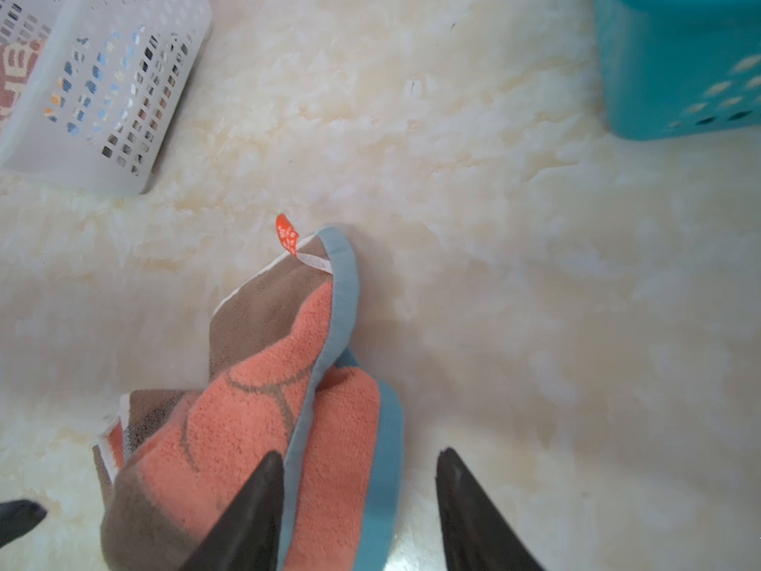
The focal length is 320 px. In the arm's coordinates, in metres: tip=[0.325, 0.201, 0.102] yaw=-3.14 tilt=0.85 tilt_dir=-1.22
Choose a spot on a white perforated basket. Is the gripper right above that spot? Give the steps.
White perforated basket: pixel (82, 135)
Where the gripper would land: (391, 446)
Gap right in the picture ≈ -0.210 m
Gap up in the picture ≈ 0.184 m
Picture right, in the arm's axes = (cos(yaw), sin(yaw)) = (cos(-3.14), sin(-3.14)) = (-1.000, -0.002)
Picture up, in the arm's axes = (-sin(yaw), cos(yaw)) = (0.002, -1.000)
Move = gap right · picture right + gap up · picture up = -0.210 · (-1.000, -0.002) + 0.184 · (0.002, -1.000) = (0.210, -0.184) m
Target = tip + move = (0.325, 0.201) + (0.210, -0.184) = (0.535, 0.017) m
Distance to move = √(0.210² + (-0.184)²) = 0.279 m
Lined up (within 0.02 m)? 0.279 ≥ 0.02, so no
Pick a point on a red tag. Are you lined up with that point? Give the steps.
Red tag: pixel (288, 234)
Where the gripper would land: (391, 446)
Gap right in the picture ≈ -0.045 m
Gap up in the picture ≈ 0.091 m
Picture right, in the arm's axes = (cos(yaw), sin(yaw)) = (cos(-3.14), sin(-3.14)) = (-1.000, -0.002)
Picture up, in the arm's axes = (-sin(yaw), cos(yaw)) = (0.002, -1.000)
Move = gap right · picture right + gap up · picture up = -0.045 · (-1.000, -0.002) + 0.091 · (0.002, -1.000) = (0.045, -0.091) m
Target = tip + move = (0.325, 0.201) + (0.045, -0.091) = (0.370, 0.110) m
Distance to move = √(0.045² + (-0.091)²) = 0.102 m
Lined up (within 0.02 m)? 0.102 ≥ 0.02, so no
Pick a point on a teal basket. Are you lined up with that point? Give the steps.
Teal basket: pixel (703, 64)
Where the gripper would land: (391, 446)
Gap right in the picture ≈ 0.118 m
Gap up in the picture ≈ 0.115 m
Picture right, in the arm's axes = (cos(yaw), sin(yaw)) = (cos(-3.14), sin(-3.14)) = (-1.000, -0.002)
Picture up, in the arm's axes = (-sin(yaw), cos(yaw)) = (0.002, -1.000)
Move = gap right · picture right + gap up · picture up = 0.118 · (-1.000, -0.002) + 0.115 · (0.002, -1.000) = (-0.118, -0.115) m
Target = tip + move = (0.325, 0.201) + (-0.118, -0.115) = (0.207, 0.086) m
Distance to move = √((-0.118)² + (-0.115)²) = 0.165 m
Lined up (within 0.02 m)? 0.165 ≥ 0.02, so no
